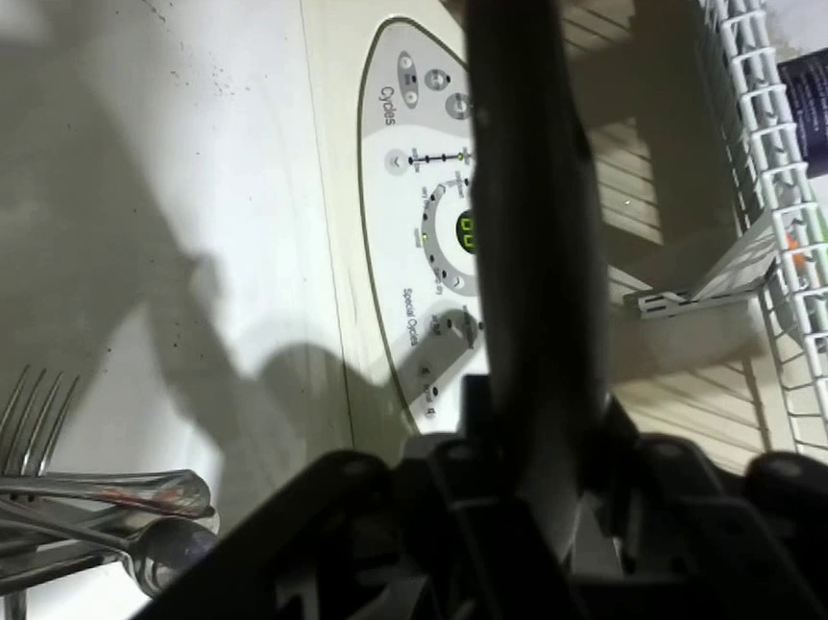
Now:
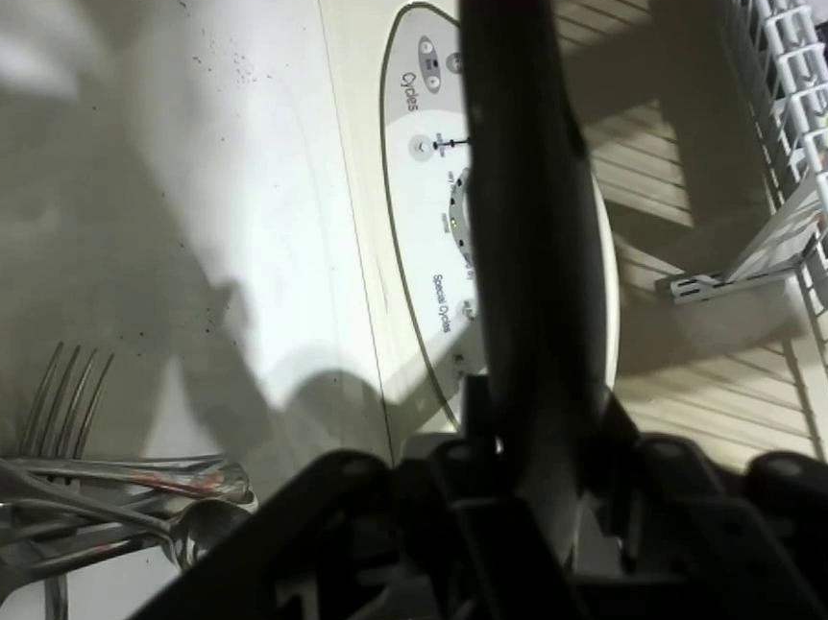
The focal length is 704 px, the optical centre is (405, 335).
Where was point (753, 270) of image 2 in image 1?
[717, 290]
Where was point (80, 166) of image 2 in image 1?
[53, 185]
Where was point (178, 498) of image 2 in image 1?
[139, 514]
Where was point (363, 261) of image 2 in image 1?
[335, 272]
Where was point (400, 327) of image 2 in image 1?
[368, 340]
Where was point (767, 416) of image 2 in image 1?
[724, 432]
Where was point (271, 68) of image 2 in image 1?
[250, 81]
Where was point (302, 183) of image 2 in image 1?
[276, 196]
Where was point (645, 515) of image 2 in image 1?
on the gripper
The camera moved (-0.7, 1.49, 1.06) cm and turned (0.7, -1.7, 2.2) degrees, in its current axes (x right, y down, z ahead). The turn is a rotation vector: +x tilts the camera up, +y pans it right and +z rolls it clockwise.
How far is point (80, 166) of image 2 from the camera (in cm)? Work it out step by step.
Same point in image 1: (53, 185)
Lens distortion: small
Without the rotation = (53, 185) rotated by (-0.7, 1.7, -2.2) degrees = (74, 209)
Parallax in y = 209 - 166 = 43 px
Pixels from centre = 209 - 335 = -126 px
Depth = (focal length * move down - pixels from centre * move ahead) / parallax = (704 * 1.49 - (-126) * 1.06) / 43 = (1048.96 - (-133.56)) / 43 = 1182.52 / 43 = 27.5 cm
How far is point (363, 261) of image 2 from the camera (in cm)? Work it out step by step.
Same point in image 1: (335, 272)
Lens distortion: small
Without the rotation = (335, 272) rotated by (-0.7, 1.7, -2.2) degrees = (354, 283)
Parallax in y = 283 - 261 = 22 px
Pixels from centre = 283 - 335 = -52 px
Depth = (focal length * move down - pixels from centre * move ahead) / parallax = (704 * 1.49 - (-52) * 1.06) / 22 = (1048.96 - (-55.12)) / 22 = 1104.08 / 22 = 50.2 cm
